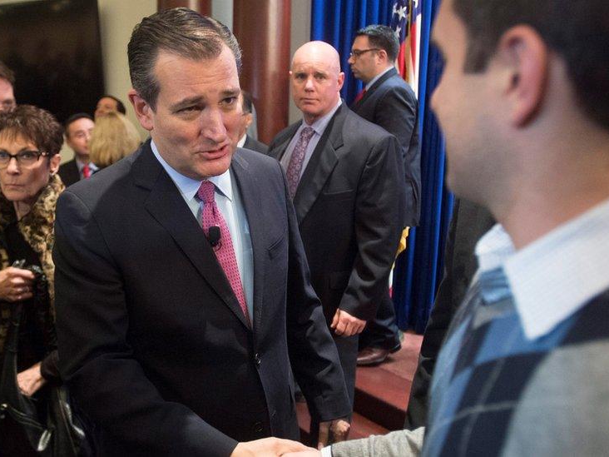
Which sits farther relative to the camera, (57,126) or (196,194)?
(57,126)

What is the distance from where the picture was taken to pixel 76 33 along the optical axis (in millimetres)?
6221

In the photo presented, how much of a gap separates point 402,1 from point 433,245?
1.61 metres

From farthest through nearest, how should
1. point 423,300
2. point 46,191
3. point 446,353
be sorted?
point 423,300, point 46,191, point 446,353

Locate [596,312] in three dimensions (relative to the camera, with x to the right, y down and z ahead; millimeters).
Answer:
(209, 60, 465)

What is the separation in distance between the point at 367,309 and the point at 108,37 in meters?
4.78

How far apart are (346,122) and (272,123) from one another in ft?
5.85

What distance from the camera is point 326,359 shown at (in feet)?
5.11

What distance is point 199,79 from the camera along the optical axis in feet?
4.29

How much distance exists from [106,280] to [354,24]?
3.77m

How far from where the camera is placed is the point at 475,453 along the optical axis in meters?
0.50

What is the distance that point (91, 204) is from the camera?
126 centimetres

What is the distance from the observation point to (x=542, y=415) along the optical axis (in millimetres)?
456

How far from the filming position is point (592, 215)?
1.61 ft

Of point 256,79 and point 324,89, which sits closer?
point 324,89

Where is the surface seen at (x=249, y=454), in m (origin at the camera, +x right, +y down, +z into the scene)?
(-0.11, 0.43, 1.21)

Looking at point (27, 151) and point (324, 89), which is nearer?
point (27, 151)

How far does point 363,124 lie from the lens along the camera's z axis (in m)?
2.87

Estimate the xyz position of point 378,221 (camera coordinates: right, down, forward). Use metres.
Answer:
(0.32, -0.03, 2.75)

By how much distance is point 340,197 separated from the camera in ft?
9.11

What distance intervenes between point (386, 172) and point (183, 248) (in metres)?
1.61

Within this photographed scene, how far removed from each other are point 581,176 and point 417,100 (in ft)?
11.8

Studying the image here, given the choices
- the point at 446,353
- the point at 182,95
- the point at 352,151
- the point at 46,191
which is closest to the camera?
the point at 446,353
